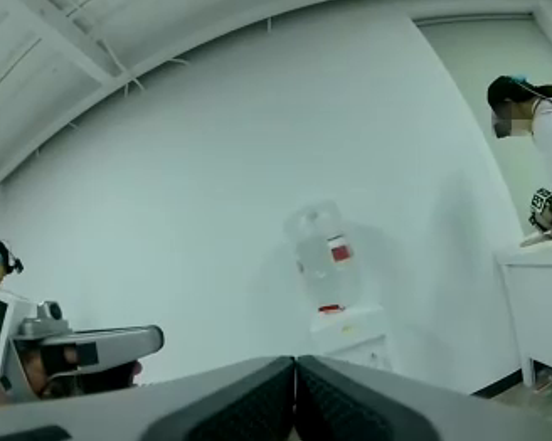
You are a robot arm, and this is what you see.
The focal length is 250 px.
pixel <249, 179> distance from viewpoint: 4.7 ft
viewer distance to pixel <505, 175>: 4.0 ft
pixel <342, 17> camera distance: 4.8 ft
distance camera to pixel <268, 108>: 4.8 ft
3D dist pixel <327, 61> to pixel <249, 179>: 3.0 ft
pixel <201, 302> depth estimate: 4.5 ft
